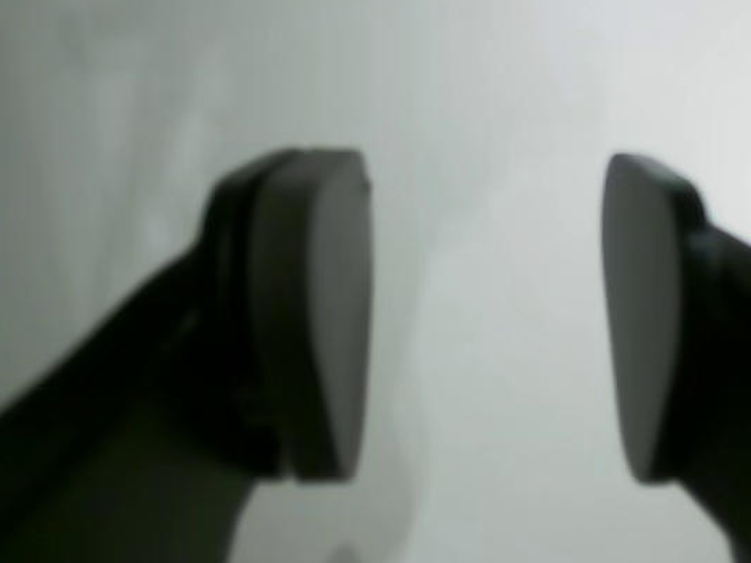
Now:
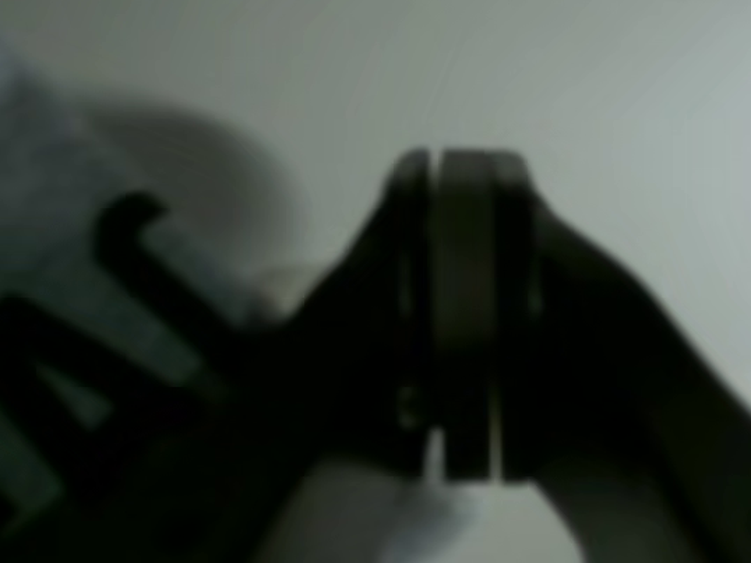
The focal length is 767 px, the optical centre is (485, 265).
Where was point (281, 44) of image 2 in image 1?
out of view
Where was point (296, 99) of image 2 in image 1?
out of view
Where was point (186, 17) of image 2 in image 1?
out of view
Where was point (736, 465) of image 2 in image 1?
on the gripper
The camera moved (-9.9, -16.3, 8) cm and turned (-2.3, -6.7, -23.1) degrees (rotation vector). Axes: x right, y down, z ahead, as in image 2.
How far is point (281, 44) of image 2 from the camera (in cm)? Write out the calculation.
Match in image 1: out of view, so can't triangulate
Estimated depth ≈ 12.4 cm
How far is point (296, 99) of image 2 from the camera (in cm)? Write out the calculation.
Match in image 1: out of view, so can't triangulate
Estimated depth ≈ 12.4 cm
